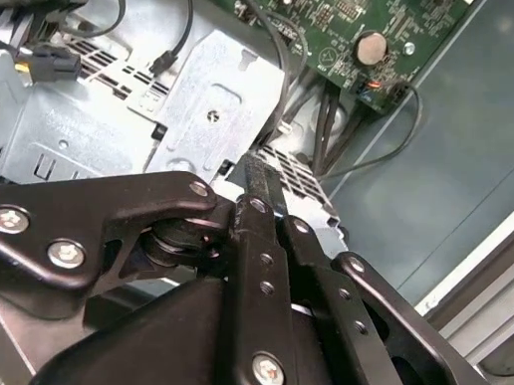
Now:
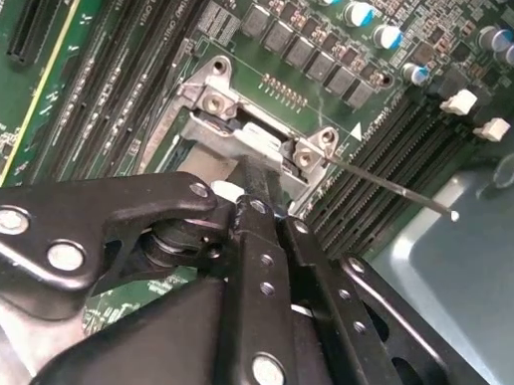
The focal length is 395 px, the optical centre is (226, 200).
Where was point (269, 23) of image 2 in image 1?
out of view
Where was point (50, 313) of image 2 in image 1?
on the gripper
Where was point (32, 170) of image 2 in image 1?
out of view
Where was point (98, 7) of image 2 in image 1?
out of view
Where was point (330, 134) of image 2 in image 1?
out of view
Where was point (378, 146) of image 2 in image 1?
out of view
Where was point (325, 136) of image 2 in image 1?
out of view
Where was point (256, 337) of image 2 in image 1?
on the gripper
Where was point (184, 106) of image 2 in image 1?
out of view
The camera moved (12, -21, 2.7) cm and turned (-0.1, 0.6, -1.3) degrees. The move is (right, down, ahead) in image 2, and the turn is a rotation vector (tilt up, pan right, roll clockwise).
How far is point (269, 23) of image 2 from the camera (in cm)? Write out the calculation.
Match in image 1: out of view, so can't triangulate
Estimated depth ~ 15.2 cm
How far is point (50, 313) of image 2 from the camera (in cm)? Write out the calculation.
Match in image 1: it moves with the camera, so can't triangulate
Estimated depth ~ 6.7 cm
